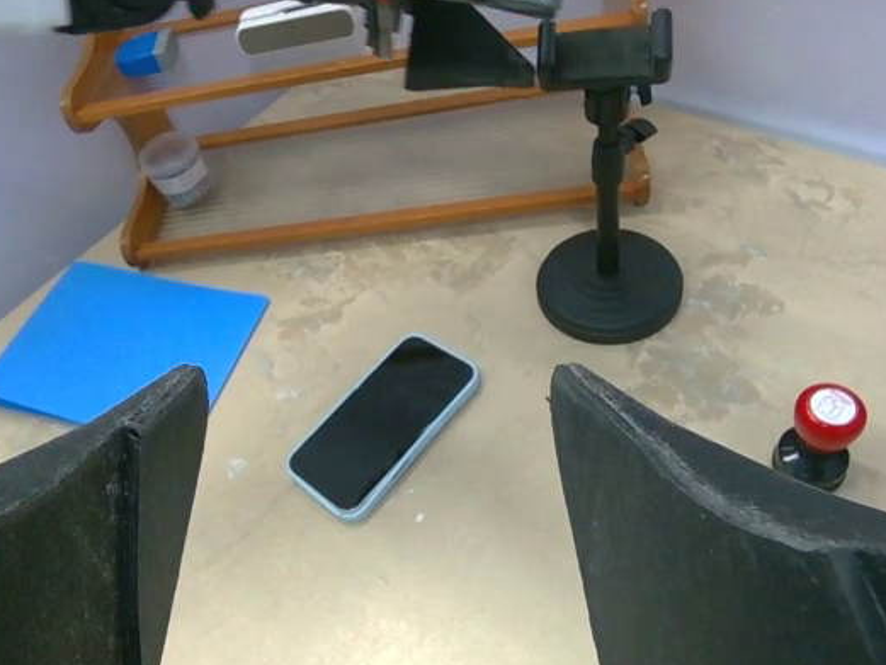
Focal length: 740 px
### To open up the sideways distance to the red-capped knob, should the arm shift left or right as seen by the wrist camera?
left

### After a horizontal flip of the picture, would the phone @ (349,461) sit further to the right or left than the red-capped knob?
right

